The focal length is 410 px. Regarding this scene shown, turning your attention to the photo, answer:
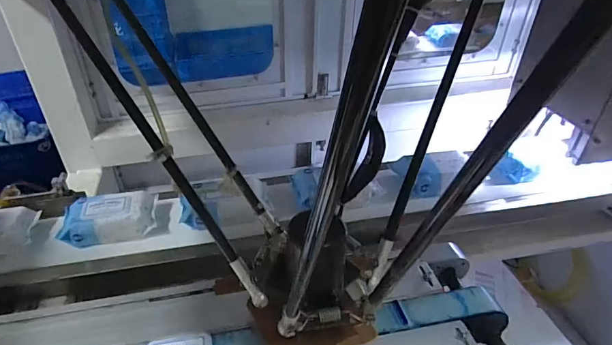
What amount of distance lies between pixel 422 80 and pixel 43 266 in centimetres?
101.8

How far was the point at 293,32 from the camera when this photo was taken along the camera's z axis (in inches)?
43.39

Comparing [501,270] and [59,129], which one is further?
[501,270]

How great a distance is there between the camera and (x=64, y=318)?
60.5cm

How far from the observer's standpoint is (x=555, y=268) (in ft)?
4.282

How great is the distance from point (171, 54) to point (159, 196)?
1722 mm

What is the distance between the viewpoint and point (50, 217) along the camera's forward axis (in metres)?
0.817

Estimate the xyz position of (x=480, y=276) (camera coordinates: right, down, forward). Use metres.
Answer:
(0.534, 0.322, 1.315)

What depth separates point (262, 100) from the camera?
1.192 metres

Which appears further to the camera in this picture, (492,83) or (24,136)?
(24,136)

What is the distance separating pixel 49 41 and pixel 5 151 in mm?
1038

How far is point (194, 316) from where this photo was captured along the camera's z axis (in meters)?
0.666

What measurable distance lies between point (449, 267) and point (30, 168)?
1.765 metres

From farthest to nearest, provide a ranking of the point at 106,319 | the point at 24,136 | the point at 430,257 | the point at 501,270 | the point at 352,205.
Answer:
the point at 24,136 → the point at 501,270 → the point at 352,205 → the point at 430,257 → the point at 106,319

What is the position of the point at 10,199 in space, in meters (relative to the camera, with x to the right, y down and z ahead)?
(-0.630, 0.057, 0.813)

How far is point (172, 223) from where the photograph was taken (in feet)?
2.764

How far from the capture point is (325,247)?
48.7 centimetres

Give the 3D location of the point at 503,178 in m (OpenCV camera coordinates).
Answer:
(0.444, 0.015, 0.974)

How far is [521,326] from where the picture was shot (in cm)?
121.2

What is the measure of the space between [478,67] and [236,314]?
3.462 feet

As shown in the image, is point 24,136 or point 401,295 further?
point 24,136

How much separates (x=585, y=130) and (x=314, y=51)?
0.645 m

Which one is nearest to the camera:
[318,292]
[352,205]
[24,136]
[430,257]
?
[318,292]
